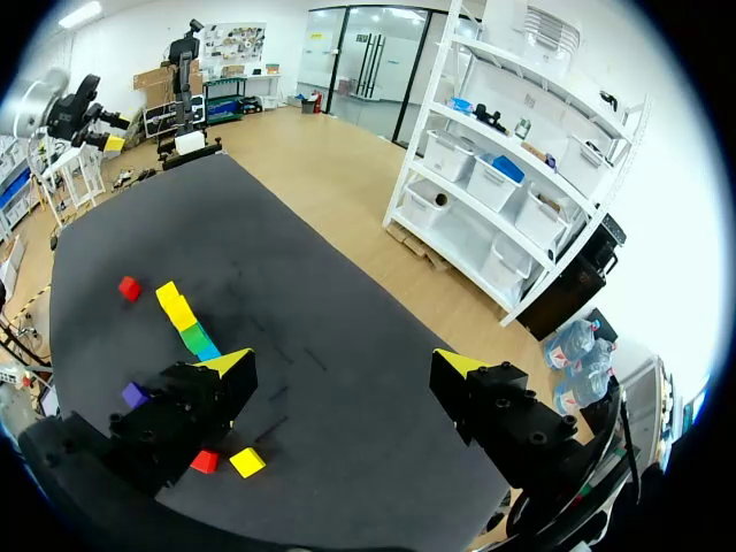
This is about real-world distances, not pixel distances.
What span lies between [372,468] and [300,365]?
0.183m

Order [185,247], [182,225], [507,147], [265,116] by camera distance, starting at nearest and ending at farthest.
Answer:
1. [185,247]
2. [182,225]
3. [507,147]
4. [265,116]

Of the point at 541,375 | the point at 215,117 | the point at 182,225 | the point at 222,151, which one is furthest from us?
the point at 215,117

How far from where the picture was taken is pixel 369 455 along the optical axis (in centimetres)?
25.3

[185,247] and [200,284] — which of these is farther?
[185,247]

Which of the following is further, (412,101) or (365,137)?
(365,137)

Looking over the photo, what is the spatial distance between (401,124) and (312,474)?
11.360 ft

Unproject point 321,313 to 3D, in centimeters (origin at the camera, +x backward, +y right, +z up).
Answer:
(-39.0, -5.1, -7.3)

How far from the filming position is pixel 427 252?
1.586 meters

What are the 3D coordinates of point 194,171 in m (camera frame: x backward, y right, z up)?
(-0.595, -0.488, 0.298)

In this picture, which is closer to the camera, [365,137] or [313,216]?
[313,216]

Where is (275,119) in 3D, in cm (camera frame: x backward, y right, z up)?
(-294.7, -113.0, 218.3)

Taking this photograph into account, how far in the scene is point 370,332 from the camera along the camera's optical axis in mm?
383

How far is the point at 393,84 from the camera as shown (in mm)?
2538

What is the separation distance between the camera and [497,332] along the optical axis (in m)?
1.291

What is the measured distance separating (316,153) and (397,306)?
7.753 ft

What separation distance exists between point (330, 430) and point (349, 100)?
3993 millimetres

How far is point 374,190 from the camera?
2070 millimetres

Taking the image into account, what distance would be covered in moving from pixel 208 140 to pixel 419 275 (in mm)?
2687

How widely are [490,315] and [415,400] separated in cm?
132.9

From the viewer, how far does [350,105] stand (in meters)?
3.158

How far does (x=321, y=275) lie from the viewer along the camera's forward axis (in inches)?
17.39

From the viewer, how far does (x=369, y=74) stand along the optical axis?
260.6cm
